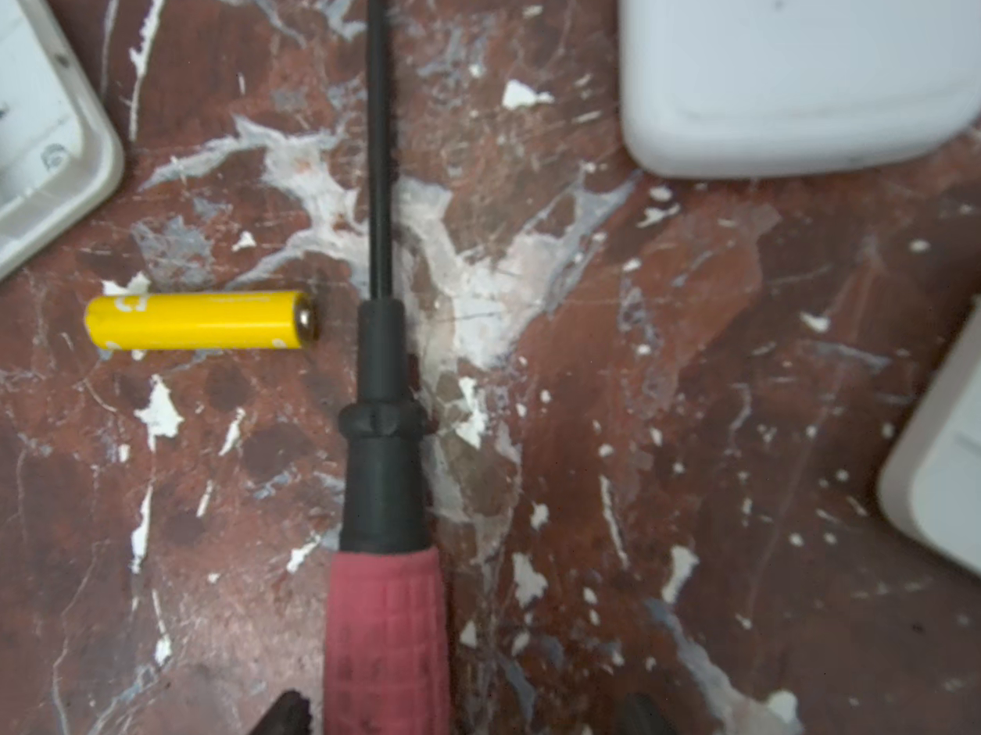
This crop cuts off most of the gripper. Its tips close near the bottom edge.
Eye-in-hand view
Before grasping the screwdriver @ (x=384, y=624), what lateral and vertical alignment move is needed? I need it in inches. 0.4 inches to the left and 0.8 inches up.
Estimate depth: the screwdriver @ (x=384, y=624). I need it in inches. 3.4 inches.
